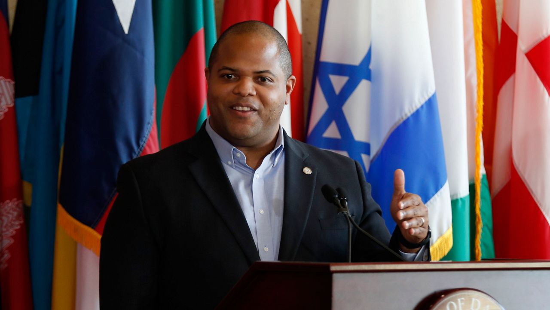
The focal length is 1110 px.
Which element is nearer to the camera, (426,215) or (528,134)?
(426,215)

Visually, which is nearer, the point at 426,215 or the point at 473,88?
the point at 426,215

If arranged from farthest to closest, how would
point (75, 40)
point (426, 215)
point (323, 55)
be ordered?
point (323, 55), point (75, 40), point (426, 215)

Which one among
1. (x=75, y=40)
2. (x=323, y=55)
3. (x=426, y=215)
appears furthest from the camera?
(x=323, y=55)

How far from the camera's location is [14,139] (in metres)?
4.74

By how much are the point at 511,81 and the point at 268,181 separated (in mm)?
2770

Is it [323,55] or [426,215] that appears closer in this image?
[426,215]

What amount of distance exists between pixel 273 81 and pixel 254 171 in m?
0.32

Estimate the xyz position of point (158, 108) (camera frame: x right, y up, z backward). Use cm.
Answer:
(-54, 22, -512)

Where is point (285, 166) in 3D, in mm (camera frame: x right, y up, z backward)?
(35, -36, -3607)

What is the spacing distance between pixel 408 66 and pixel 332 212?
1.96m

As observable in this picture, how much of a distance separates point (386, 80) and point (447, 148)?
49 centimetres

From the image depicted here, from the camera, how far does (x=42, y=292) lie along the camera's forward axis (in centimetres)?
480

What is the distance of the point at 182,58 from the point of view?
5.16 metres

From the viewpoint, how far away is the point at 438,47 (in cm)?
566

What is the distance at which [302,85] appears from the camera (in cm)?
568

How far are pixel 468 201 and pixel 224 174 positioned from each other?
243 centimetres

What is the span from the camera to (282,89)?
3730mm

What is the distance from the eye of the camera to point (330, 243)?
11.1 ft

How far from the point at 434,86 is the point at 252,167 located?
1901 mm

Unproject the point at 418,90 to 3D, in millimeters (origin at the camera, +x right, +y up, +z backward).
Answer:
(684, 309, -5301)

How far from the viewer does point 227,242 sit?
3191 mm

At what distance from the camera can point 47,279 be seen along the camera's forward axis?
190 inches
